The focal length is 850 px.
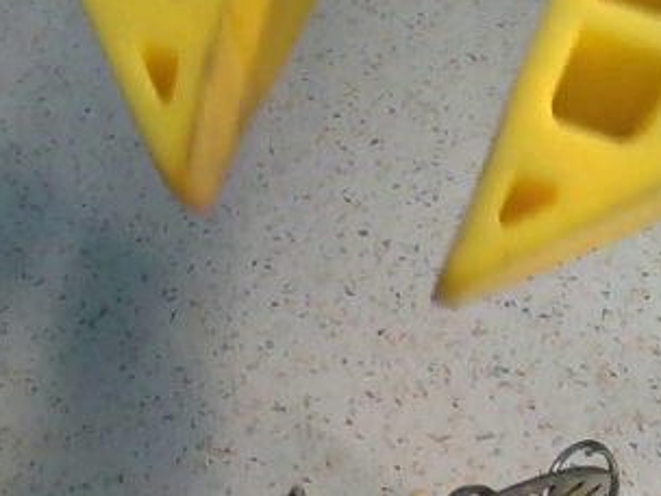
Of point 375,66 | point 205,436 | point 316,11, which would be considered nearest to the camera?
point 205,436

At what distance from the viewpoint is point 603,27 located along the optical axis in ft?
0.293

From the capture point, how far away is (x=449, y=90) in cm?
38.5

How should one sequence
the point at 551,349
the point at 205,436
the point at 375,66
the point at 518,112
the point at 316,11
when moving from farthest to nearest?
the point at 316,11 > the point at 375,66 > the point at 551,349 > the point at 205,436 > the point at 518,112

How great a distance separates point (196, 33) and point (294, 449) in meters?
0.200

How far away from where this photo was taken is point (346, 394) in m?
0.288

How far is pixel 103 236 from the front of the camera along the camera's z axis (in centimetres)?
33.4

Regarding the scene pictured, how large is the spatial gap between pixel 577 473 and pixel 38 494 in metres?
0.170

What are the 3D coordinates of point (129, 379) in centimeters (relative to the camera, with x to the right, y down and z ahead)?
(-7.1, 4.6, 29.2)

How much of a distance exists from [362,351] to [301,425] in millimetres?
36

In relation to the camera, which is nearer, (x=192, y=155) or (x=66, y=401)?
(x=192, y=155)

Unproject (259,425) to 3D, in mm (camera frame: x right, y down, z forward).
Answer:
(-24, 60, 281)

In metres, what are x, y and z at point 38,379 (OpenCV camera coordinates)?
(-0.104, 0.047, 0.292)

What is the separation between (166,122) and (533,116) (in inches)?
1.63

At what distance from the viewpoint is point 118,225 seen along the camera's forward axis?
0.337 m

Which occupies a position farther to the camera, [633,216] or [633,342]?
[633,342]

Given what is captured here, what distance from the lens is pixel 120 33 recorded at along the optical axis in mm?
99

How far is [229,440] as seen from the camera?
27.8 centimetres

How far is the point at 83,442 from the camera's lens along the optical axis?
10.90 inches

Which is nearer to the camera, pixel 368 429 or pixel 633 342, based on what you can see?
pixel 368 429

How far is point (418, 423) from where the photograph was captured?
282 mm

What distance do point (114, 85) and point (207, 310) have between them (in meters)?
0.137

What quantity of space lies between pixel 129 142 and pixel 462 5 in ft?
0.578
